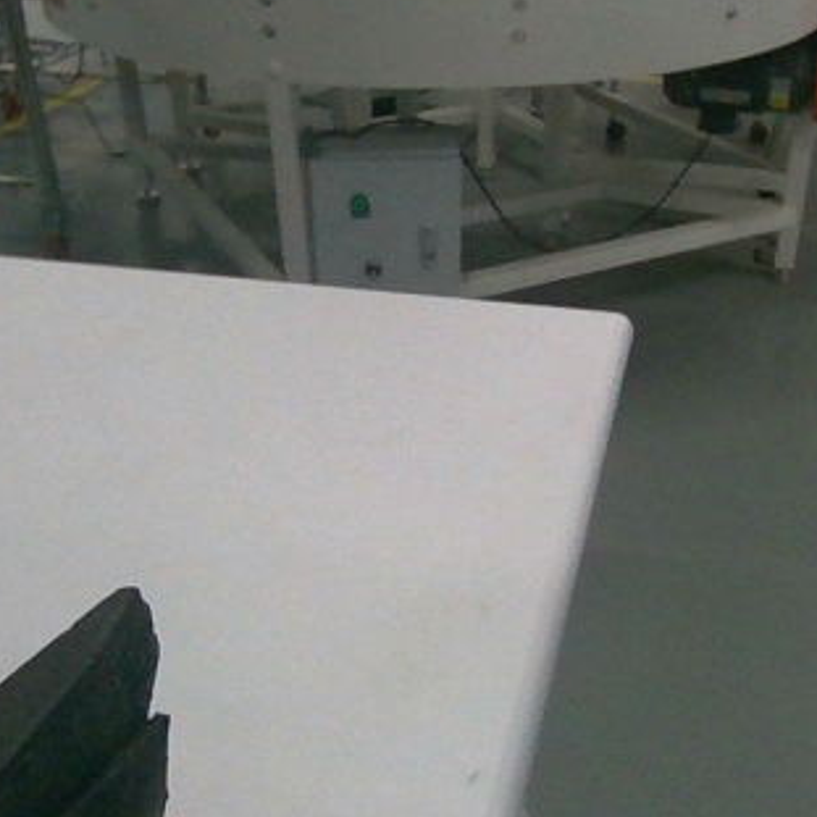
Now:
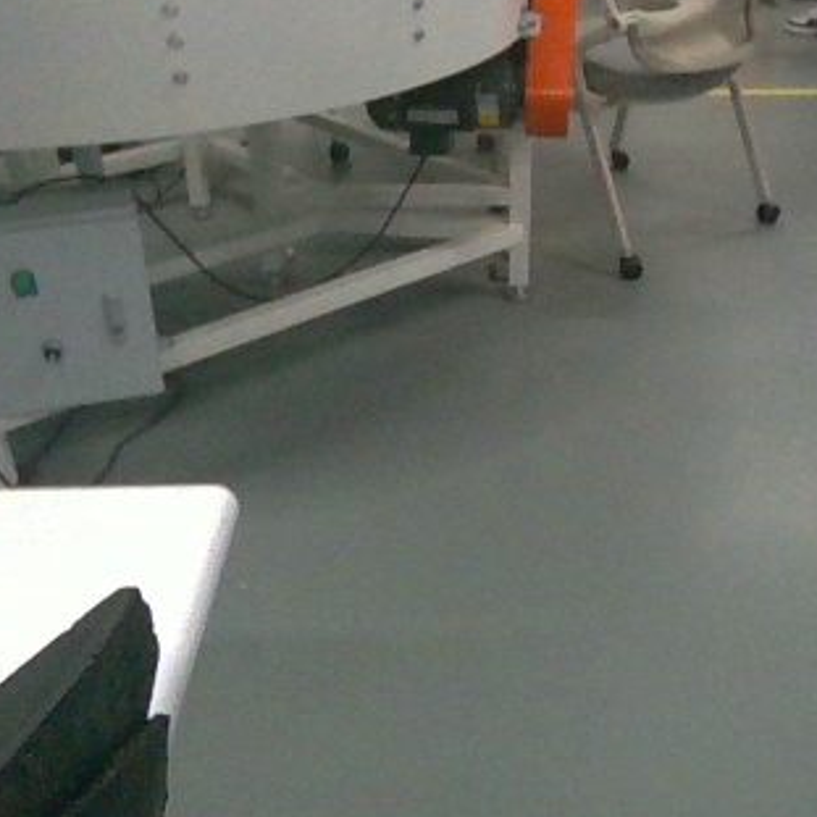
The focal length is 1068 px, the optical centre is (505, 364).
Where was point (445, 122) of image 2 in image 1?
[736, 102]
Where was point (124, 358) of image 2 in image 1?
[431, 283]
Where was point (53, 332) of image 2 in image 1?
[377, 252]
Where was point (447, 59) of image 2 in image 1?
[754, 39]
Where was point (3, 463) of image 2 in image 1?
hidden
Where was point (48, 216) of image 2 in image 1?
[387, 151]
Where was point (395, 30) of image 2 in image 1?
[711, 8]
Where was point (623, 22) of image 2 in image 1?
out of view
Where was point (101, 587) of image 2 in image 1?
[538, 370]
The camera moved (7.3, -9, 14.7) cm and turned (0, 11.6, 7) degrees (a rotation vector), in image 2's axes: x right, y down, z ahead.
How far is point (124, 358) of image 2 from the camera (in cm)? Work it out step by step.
Match in image 1: (431, 283)
Lens distortion: small
With the camera's turn undone = (431, 283) rotated by (0, -11.6, -7) degrees = (198, 304)
Parallax in x = 198 - 124 = 74 px
Pixels from centre = 198 - 505 = -307 px
Depth = (focal length × move right - pixels from centre × move ahead) / parallax = (1068 × 7.3 - (-307) × 14.7) / 74 = (7796.4 - (-4512.9)) / 74 = 12309.3 / 74 = 166.3 cm
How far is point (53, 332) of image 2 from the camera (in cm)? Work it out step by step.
Match in image 1: (377, 252)
Lens distortion: small
With the camera's turn undone = (377, 252) rotated by (0, -11.6, -7) degrees = (136, 278)
Parallax in x = 136 - 53 = 83 px
Pixels from centre = 136 - 505 = -369 px
Depth = (focal length × move right - pixels from centre × move ahead) / parallax = (1068 × 7.3 - (-369) × 14.7) / 83 = (7796.4 - (-5424.3)) / 83 = 13220.7 / 83 = 159.3 cm
